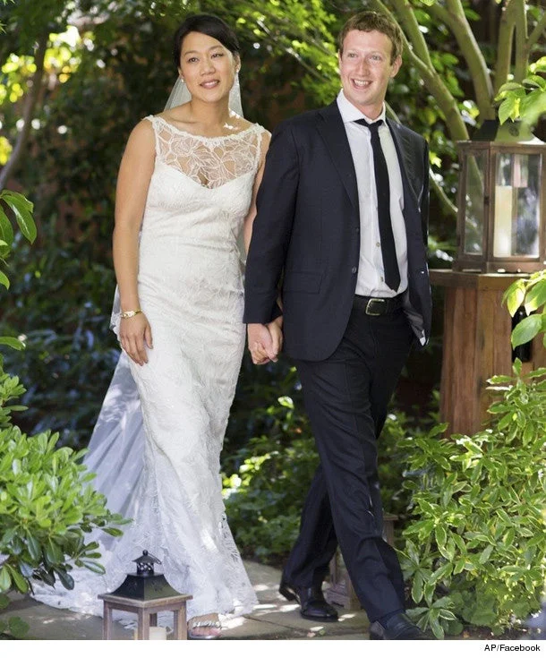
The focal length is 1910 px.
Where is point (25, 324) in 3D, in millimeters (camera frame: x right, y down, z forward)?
(-1682, -30, 12964)

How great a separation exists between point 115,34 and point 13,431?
6221 millimetres

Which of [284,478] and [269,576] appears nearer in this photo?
[269,576]

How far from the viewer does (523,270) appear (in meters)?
6.66

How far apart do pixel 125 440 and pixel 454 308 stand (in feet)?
4.42

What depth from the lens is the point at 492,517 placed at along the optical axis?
19.8 ft

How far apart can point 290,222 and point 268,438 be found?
4870mm

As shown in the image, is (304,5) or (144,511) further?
(304,5)

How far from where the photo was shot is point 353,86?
19.1 ft

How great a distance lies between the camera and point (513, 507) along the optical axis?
604 cm

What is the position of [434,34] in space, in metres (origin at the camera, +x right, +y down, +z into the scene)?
(0.86, -1.56, 10.11)

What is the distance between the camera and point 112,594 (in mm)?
4915

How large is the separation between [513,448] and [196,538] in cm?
106

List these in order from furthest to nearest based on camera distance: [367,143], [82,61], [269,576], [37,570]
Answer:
[82,61], [269,576], [367,143], [37,570]

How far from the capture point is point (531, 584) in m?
5.80

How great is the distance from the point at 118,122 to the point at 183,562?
594 centimetres

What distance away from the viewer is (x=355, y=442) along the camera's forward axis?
5.80m

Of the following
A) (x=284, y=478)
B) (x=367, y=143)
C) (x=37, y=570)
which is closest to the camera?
(x=37, y=570)

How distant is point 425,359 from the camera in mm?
10884

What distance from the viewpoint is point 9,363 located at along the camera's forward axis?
11746mm

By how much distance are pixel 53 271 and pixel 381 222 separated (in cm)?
683

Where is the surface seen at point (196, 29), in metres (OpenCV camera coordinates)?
(-0.25, -0.96, 6.11)

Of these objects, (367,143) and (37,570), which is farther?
(367,143)
